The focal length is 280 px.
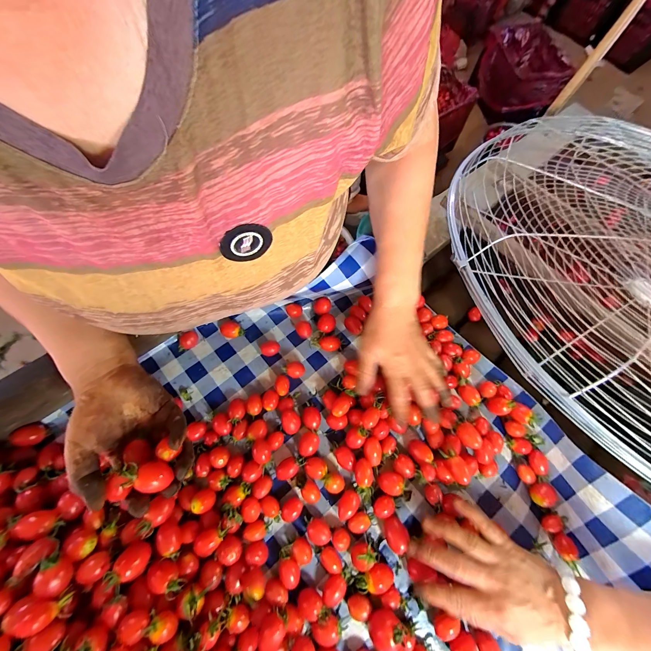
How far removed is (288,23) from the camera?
126mm

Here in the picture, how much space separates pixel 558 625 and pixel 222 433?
398mm

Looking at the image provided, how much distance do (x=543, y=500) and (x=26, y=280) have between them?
0.584 meters

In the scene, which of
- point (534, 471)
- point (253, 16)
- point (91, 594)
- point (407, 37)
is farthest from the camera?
point (534, 471)

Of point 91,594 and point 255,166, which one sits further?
point 91,594

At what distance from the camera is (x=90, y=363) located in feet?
0.922

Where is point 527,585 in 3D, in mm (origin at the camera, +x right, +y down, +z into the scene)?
(202, 260, 278)

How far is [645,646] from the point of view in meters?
0.241

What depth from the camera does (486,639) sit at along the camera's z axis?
0.305 metres

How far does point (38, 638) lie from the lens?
247 mm

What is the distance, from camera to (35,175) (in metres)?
0.152

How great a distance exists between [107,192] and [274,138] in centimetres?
10.7

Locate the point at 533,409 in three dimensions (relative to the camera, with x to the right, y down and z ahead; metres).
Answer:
(0.292, 0.118, 0.391)

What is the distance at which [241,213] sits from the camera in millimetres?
186

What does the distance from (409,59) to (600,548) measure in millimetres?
519

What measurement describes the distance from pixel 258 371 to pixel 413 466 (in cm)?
25.0

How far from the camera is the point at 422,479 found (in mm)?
347

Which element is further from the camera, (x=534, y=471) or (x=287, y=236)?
(x=534, y=471)

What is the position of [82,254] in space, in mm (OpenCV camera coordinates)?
(-160, -47, 183)

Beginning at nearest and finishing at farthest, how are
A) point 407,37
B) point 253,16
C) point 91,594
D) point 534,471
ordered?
point 253,16, point 407,37, point 91,594, point 534,471

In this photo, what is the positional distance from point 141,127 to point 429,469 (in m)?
0.421

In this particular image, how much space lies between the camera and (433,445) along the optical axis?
0.375 metres
